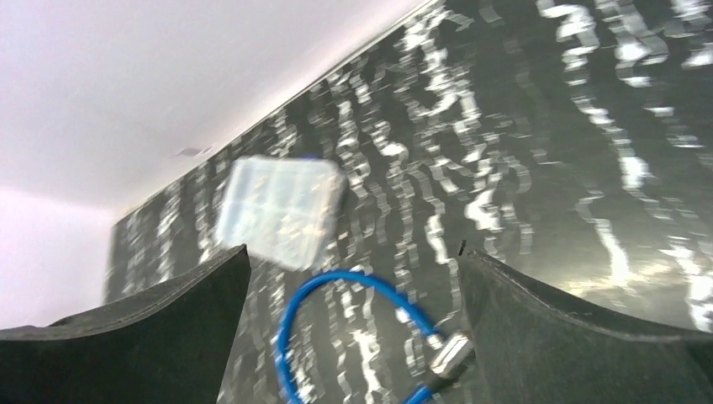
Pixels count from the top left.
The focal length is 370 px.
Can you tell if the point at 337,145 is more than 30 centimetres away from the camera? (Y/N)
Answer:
Y
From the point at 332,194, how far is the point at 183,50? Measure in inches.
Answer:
11.7 inches
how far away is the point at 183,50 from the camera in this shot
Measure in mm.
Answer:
504 millimetres
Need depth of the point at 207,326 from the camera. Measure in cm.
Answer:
10.7 centimetres
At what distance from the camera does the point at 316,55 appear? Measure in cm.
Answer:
54.5 centimetres
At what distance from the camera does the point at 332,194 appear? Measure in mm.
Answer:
455 millimetres
